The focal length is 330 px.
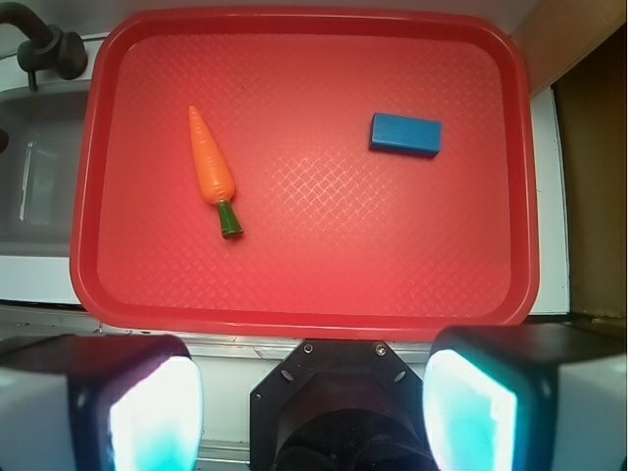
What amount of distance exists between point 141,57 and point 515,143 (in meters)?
0.363

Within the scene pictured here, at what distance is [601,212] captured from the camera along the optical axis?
10.07 inches

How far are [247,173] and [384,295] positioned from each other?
16.3cm

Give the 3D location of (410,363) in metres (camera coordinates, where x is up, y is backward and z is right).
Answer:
(-0.109, -0.281, 0.099)

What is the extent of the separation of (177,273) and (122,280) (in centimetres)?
5.0

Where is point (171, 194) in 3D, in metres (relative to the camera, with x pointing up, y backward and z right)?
(0.041, -0.290, -0.115)

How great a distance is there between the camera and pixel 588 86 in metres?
0.260

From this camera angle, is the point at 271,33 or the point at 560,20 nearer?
the point at 560,20

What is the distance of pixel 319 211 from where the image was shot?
28.9 centimetres

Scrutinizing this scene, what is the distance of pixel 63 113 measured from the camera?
0.984 ft

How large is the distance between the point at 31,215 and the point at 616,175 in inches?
20.51

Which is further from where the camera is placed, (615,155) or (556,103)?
(556,103)

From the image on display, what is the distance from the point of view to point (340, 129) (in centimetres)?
29.5

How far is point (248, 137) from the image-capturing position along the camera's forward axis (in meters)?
0.294

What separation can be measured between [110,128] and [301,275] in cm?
22.6

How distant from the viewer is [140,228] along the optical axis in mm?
288

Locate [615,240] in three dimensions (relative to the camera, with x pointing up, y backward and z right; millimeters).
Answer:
(-1, -241, 262)

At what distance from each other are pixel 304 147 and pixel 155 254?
0.540ft

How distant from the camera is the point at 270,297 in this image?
0.282 meters

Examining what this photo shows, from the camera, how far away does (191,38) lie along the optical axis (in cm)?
30.2
